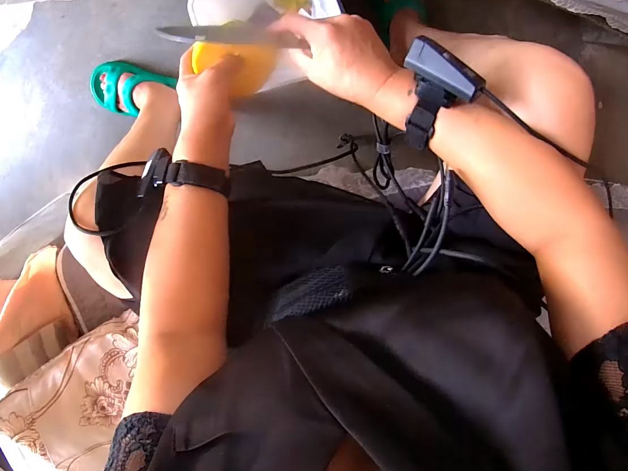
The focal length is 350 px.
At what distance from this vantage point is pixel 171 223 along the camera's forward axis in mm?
330

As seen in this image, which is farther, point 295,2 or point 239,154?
point 239,154

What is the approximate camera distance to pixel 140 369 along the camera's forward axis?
263 millimetres

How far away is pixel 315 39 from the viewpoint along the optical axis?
293 millimetres

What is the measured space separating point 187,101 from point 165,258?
177mm

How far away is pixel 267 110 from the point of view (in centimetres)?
76.0

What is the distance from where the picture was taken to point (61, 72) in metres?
0.66

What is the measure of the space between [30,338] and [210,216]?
1.225ft

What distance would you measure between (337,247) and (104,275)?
0.25 m

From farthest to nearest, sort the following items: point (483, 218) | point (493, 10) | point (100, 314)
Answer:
point (493, 10) > point (100, 314) > point (483, 218)

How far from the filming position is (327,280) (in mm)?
326

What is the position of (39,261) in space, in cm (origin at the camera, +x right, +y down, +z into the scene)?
(-40.0, 3.8, 39.5)

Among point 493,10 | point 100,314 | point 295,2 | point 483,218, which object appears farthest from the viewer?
point 493,10

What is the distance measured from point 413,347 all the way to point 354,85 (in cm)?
23.9

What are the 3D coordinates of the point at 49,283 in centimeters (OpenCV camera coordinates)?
(-40.7, 7.6, 42.3)

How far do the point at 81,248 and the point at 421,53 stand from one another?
0.39 metres

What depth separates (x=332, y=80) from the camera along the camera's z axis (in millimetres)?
317

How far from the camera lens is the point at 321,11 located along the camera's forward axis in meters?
0.46

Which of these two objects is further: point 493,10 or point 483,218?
point 493,10

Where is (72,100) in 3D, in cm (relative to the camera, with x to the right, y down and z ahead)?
(-61.8, -36.5, 69.9)

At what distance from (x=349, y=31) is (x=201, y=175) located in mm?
207

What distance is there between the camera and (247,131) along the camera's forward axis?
0.79m
